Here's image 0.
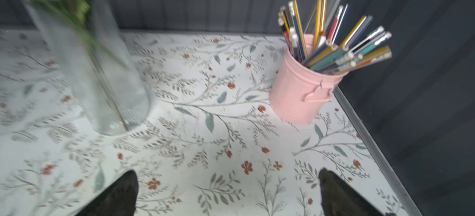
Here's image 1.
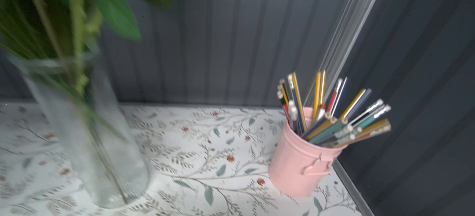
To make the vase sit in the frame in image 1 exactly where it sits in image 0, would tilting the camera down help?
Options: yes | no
yes

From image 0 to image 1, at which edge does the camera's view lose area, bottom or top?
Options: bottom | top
bottom

